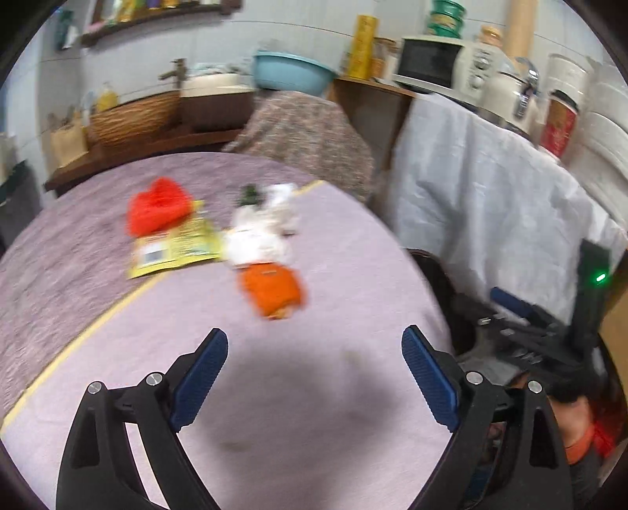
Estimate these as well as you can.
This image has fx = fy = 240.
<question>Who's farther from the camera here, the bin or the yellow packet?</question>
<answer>bin</answer>
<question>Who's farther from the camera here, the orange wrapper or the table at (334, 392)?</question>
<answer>orange wrapper</answer>
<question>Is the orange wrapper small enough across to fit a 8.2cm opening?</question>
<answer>Yes</answer>
